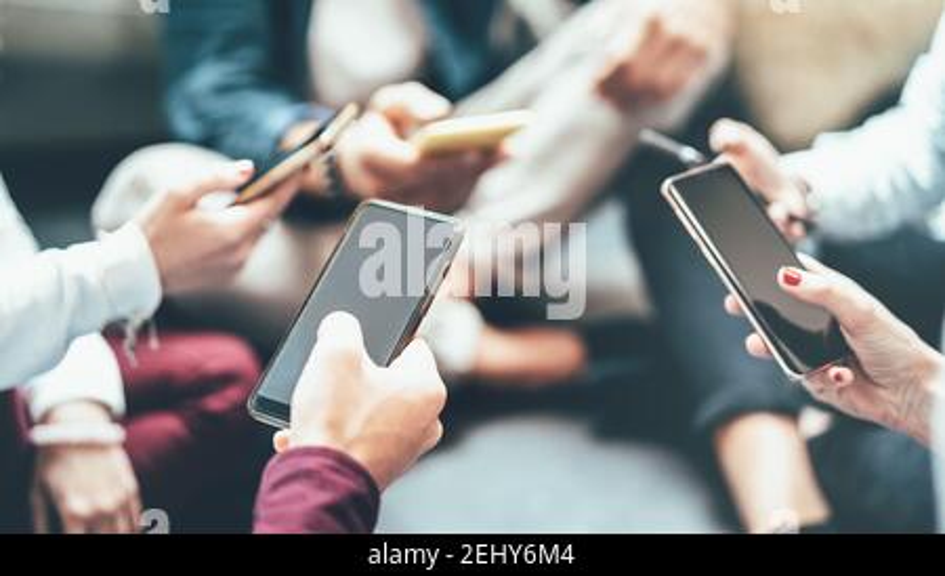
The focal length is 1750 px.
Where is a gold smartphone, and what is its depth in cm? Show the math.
Position in the image: (471, 133)
Endpoints: (414, 144), (532, 120)
Span in the image = √((532 − 414)² + (144 − 120)²) = 120 px
True span ≈ 11.5 cm
Distance = focal length × true span ÷ span in the image = 1750 × 11.5 ÷ 120 = 167.7 cm
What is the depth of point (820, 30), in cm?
167.1
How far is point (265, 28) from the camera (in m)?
1.671
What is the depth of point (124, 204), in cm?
167.9
